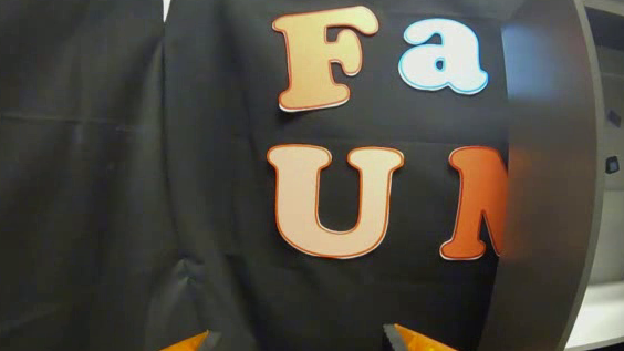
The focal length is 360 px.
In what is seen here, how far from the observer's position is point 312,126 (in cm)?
89.0

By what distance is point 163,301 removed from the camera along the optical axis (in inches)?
30.67

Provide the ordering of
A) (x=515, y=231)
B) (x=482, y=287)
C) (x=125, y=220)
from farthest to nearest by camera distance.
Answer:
(x=482, y=287) → (x=125, y=220) → (x=515, y=231)

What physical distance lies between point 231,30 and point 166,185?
53.6 centimetres

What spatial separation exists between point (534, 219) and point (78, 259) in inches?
32.77

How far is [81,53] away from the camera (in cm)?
56.3

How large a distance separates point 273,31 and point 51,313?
93.1cm

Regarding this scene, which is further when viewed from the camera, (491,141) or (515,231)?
(491,141)

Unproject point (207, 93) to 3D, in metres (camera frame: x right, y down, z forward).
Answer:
(-0.292, -0.261, 0.938)

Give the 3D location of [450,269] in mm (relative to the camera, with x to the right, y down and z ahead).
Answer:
(351, 268, 816)

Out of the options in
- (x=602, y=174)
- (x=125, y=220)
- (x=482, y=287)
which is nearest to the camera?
(x=602, y=174)

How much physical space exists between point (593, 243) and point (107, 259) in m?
0.845

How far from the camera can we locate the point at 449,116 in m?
0.825

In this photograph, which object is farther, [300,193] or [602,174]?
[300,193]

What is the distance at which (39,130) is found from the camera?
465 millimetres

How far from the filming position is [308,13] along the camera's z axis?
0.900m

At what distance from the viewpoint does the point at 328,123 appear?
0.882m

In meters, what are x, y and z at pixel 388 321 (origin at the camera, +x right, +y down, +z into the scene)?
(0.207, 0.440, 0.853)

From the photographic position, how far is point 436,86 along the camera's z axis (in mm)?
836

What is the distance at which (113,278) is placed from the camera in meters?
0.634

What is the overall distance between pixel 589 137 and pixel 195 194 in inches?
34.39

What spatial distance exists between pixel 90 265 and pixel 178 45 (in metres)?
0.714
